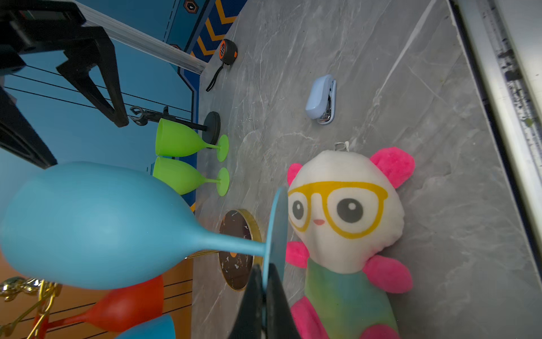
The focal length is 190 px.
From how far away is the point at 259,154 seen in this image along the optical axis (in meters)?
0.41

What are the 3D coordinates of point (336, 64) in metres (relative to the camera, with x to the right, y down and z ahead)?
(0.106, -0.140, 0.281)

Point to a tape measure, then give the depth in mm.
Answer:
(227, 53), 522 mm

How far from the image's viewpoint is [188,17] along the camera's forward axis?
644 mm

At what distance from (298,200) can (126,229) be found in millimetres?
160

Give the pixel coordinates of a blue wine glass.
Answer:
(87, 226)

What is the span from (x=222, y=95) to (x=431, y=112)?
1.733ft

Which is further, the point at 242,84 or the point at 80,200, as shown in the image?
the point at 242,84

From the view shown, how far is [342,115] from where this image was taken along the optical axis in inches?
10.39

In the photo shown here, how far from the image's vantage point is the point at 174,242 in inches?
3.93

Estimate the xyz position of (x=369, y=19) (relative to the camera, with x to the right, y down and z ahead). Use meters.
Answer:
(0.137, -0.178, 0.246)

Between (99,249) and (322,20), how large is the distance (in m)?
0.38

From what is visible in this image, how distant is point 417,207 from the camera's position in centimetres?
18.9

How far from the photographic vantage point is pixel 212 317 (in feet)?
1.62

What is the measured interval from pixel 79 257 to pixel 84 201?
0.02 metres

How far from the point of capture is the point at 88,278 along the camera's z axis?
0.09 metres

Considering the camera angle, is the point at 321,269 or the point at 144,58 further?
the point at 144,58

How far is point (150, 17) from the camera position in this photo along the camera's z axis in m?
0.64

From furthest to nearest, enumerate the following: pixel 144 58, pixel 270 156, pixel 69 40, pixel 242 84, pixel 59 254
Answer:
1. pixel 144 58
2. pixel 242 84
3. pixel 270 156
4. pixel 69 40
5. pixel 59 254
